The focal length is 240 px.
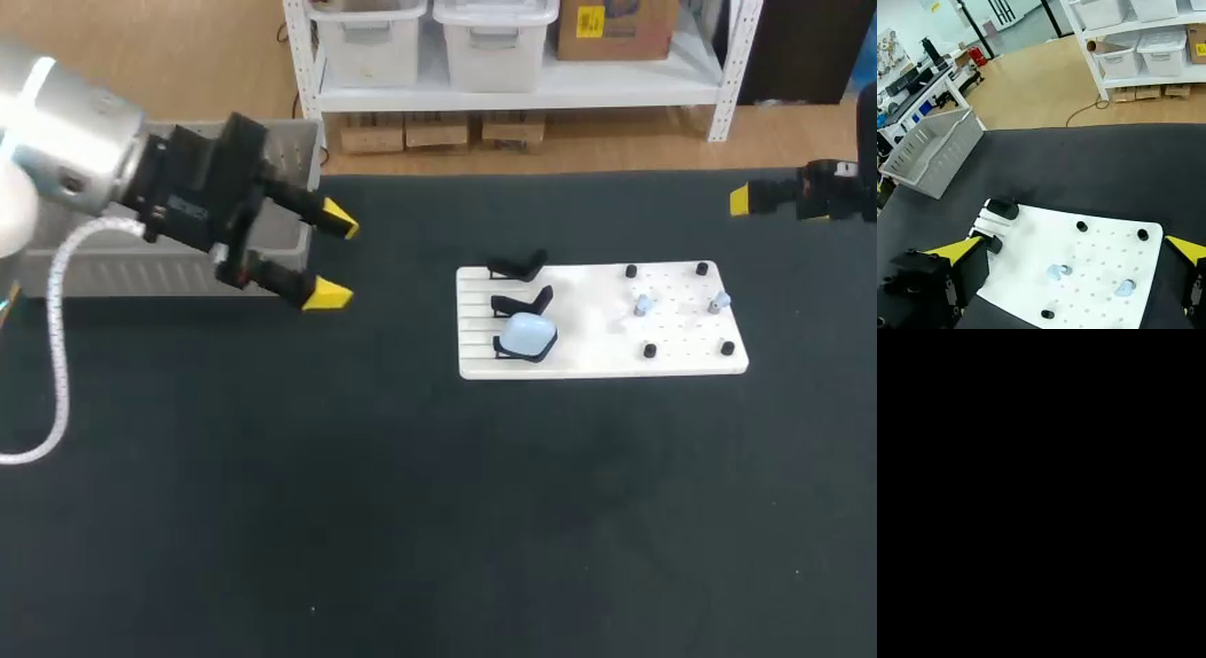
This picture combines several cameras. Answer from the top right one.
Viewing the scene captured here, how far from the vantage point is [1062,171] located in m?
0.397

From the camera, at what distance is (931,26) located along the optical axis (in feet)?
13.875

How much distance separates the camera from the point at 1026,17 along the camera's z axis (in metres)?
3.423

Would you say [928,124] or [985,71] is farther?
[985,71]

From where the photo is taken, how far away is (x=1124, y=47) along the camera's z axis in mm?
1443

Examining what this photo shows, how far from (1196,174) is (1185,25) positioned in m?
1.584

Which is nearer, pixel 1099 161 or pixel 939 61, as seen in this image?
pixel 1099 161

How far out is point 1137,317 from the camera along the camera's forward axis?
0.196 metres

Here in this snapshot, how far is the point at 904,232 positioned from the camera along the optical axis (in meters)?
0.526

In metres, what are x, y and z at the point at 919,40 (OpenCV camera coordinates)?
(-2.634, -2.482, 4.111)

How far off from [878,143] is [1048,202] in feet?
10.554

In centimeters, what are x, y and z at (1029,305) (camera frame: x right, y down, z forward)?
(-2.2, 17.4, 26.5)

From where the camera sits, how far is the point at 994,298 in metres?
0.293

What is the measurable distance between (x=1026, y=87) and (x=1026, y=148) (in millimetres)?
2333

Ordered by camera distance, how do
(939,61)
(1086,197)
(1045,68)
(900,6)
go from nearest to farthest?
1. (1086,197)
2. (1045,68)
3. (939,61)
4. (900,6)

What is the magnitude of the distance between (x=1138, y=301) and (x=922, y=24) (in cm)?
560.0

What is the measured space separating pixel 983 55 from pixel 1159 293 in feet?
15.761

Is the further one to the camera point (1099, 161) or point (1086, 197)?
point (1099, 161)

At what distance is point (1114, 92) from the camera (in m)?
1.792

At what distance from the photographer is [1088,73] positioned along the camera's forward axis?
7.315 ft

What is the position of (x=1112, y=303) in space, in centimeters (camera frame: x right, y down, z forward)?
(7.0, 15.0, 22.1)

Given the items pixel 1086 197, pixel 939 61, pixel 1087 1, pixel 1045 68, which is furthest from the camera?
pixel 939 61

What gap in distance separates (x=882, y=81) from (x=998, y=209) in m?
4.666
